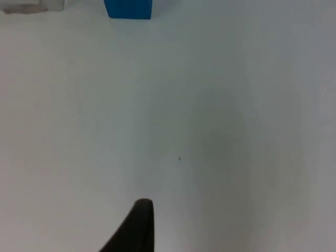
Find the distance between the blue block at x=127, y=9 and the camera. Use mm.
The depth is 366 mm.
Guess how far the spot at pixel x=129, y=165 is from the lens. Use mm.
It's about 346 mm away.
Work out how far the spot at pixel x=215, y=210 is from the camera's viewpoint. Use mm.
I'd estimate 334 mm.
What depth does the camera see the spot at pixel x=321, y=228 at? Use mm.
The camera is 328 mm from the spot at pixel x=321, y=228.
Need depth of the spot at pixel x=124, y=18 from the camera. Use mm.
Maybe 386 mm.
